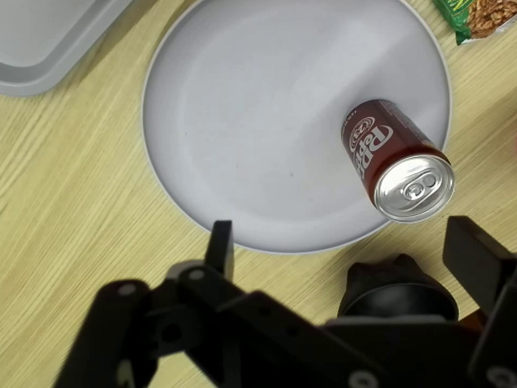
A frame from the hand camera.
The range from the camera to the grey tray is thirty-one centimetres.
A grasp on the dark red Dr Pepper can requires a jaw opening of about five centimetres.
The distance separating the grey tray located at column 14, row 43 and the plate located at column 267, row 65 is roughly twenty centimetres.
